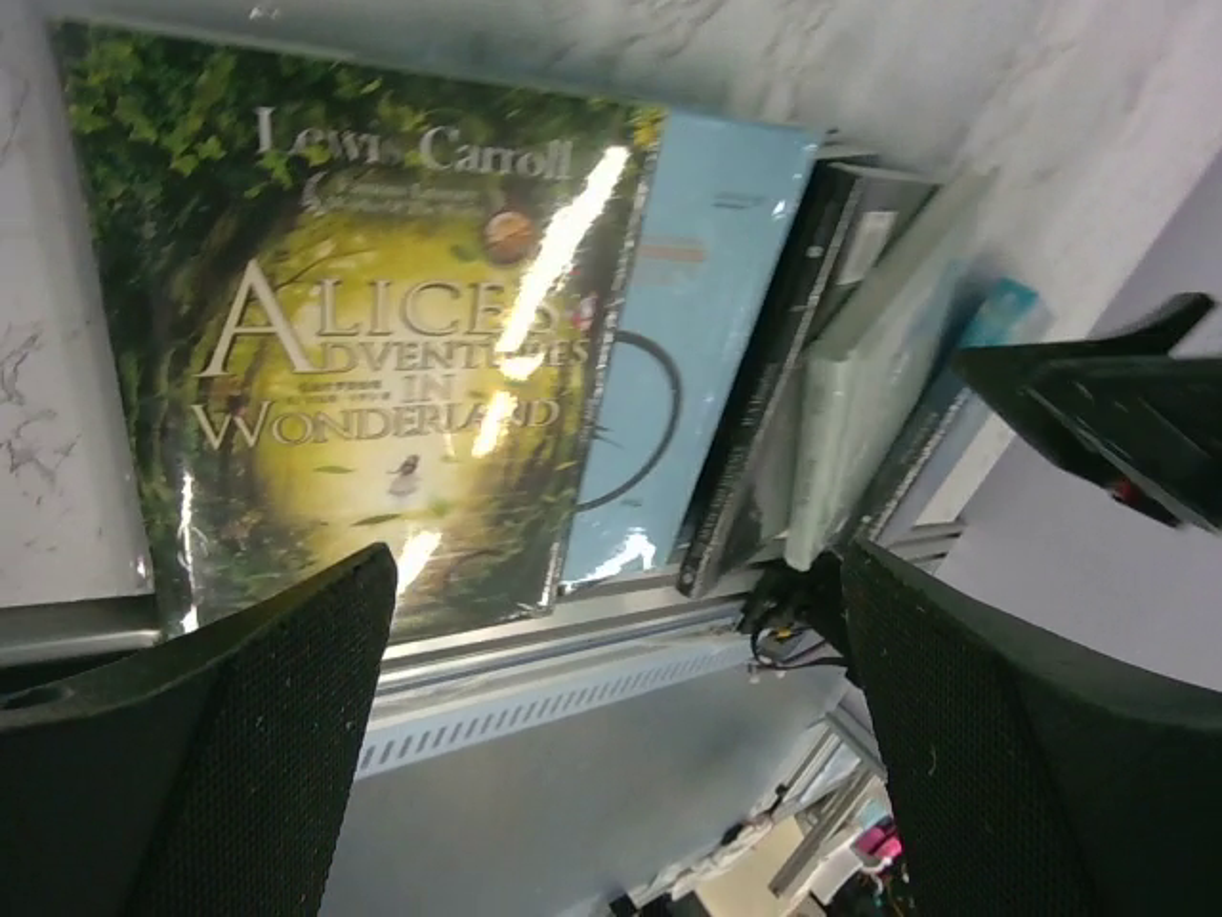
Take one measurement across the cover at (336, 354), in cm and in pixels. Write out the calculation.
Actual span ≈ 14.8 cm
Edge pixels: (108, 321), (596, 392)
Span in pixels = √((596 - 108)² + (392 - 321)²) = 493 px
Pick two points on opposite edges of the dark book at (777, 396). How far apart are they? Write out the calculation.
Actual span ≈ 21.8 cm
Edge pixels: (688, 595), (879, 169)
Span in pixels = √((879 - 688)² + (595 - 169)²) = 467 px
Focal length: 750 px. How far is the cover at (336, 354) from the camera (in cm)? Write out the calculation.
Depth = focal length · actual span / span in pixels = 750 · 14.8 / 493 = 22.5 cm
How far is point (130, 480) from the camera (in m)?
0.232
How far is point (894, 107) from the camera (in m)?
0.356
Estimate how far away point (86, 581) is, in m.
0.242
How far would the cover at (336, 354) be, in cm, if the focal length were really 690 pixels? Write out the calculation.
Depth = focal length · actual span / span in pixels = 690 · 14.8 / 493 = 20.7 cm
